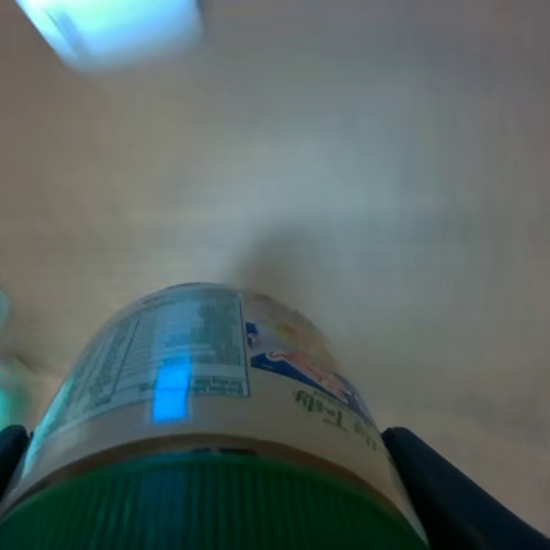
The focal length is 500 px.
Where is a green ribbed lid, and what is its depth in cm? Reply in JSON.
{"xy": [196, 498], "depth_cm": 5.7}
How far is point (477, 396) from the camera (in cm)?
28.0
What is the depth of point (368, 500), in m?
0.06
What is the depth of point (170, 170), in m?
0.30
